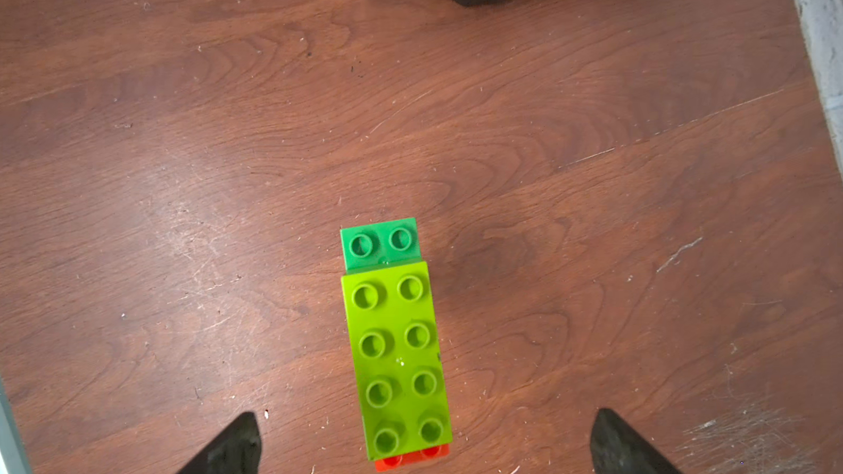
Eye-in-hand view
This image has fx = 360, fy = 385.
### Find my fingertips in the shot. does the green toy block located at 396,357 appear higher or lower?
higher

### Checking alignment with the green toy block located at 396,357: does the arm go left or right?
left

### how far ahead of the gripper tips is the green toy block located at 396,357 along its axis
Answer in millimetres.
about 34mm

